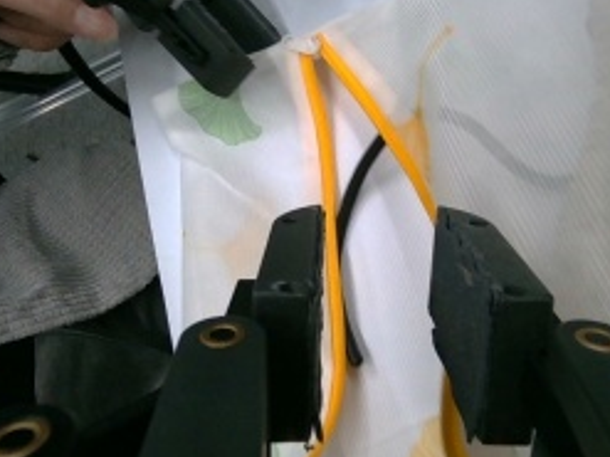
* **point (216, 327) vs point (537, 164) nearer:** point (216, 327)
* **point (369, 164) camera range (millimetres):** 227
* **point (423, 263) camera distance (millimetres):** 206
